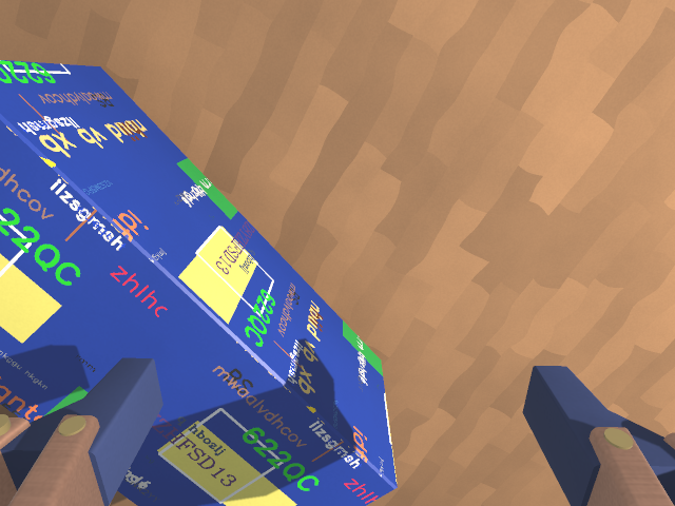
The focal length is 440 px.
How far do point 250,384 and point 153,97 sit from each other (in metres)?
0.12

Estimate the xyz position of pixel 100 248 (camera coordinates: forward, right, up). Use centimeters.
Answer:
(11.9, -6.5, 0.1)

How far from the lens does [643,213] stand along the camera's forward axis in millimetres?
190

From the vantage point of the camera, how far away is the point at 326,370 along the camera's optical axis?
0.16 metres

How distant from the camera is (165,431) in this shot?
0.465 ft

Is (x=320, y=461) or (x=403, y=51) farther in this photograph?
(x=403, y=51)

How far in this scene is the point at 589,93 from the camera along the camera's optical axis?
0.568 feet

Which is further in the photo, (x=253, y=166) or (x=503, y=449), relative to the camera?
(x=503, y=449)

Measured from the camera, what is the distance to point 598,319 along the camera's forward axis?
209mm

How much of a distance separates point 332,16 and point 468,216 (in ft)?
0.32

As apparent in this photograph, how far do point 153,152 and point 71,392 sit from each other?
0.284 feet

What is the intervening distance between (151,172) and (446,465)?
214 millimetres

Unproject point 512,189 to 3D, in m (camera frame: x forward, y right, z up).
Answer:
(0.187, 0.074, 0.027)

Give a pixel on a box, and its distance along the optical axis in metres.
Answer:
(109, 267), 0.121 metres

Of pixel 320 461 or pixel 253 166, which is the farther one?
pixel 253 166

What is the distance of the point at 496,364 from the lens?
21.9 cm

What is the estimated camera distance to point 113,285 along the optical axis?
12.3 centimetres

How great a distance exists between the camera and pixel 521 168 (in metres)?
0.18
